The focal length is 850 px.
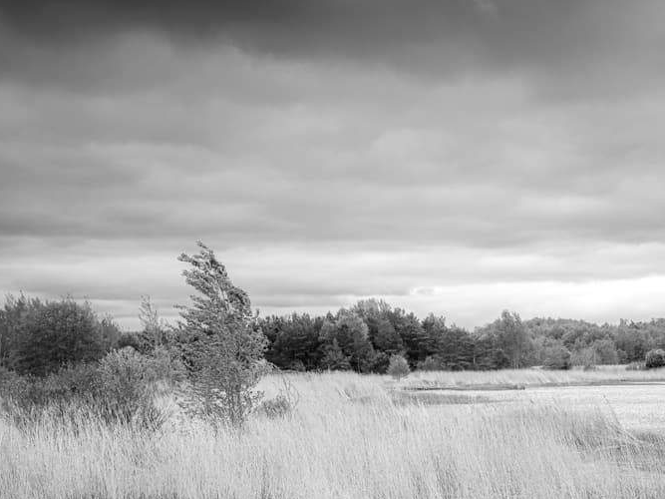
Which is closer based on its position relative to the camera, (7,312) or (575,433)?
(575,433)

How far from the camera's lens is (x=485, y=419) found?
19054 mm

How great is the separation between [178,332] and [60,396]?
4.50 metres

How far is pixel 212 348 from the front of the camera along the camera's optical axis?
74.5 feet

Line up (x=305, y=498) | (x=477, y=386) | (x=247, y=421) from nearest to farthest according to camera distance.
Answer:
(x=305, y=498) < (x=247, y=421) < (x=477, y=386)

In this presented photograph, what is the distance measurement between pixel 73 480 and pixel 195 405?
7.16m

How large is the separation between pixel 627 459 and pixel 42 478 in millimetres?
11389

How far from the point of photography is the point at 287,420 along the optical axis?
68.2ft

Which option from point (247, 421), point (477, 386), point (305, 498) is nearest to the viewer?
point (305, 498)

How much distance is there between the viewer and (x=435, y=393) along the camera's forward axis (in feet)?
193

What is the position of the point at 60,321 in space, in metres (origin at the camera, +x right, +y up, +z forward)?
(-12.89, -3.53, 42.33)

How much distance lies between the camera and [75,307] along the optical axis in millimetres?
43002

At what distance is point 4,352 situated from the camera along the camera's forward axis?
6954cm

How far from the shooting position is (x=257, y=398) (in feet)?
77.4

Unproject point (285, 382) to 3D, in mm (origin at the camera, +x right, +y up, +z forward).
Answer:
(-1776, -5294, 33946)

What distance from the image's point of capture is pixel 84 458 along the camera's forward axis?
17.4 metres

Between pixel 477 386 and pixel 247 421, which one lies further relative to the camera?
pixel 477 386

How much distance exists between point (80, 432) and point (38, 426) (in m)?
0.93

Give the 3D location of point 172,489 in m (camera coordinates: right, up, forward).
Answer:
(-2.96, -4.54, 16.45)

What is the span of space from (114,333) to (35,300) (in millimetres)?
5057

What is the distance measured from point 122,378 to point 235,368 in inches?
163

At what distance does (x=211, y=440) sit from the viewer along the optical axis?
18.6 meters
